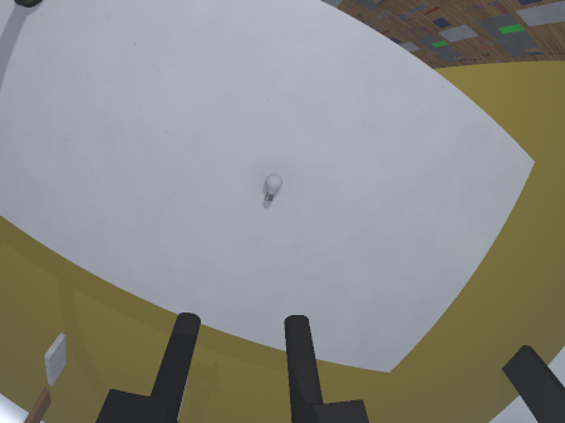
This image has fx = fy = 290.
<question>From the jaws, how far left or right is the bulb at (x=273, y=186)?</question>
<answer>Right by 2.2cm.</answer>
<question>i need the depth for the bulb at (x=273, y=186)</question>
<answer>38.1cm.</answer>
<question>Lateral offset direction of the spot at (x=303, y=201) relative to the TCP: left or right?</question>
<answer>Right.</answer>
<question>In the gripper's own coordinates, how far up or down is the spot at (x=251, y=6) from its approach axis?</question>
<answer>Up by 21.9cm.</answer>
<question>I need to know whether the spot at (x=185, y=286) is less than 90cm from the hand's fingertips.</question>
<answer>Yes.</answer>
